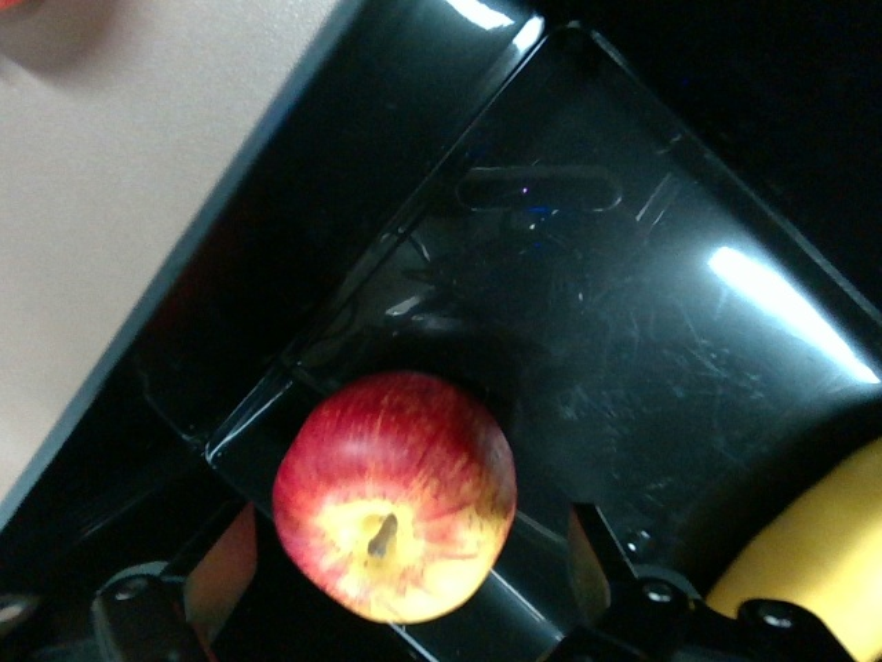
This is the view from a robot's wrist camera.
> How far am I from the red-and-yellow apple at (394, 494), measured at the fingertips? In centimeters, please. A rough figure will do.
3 centimeters.
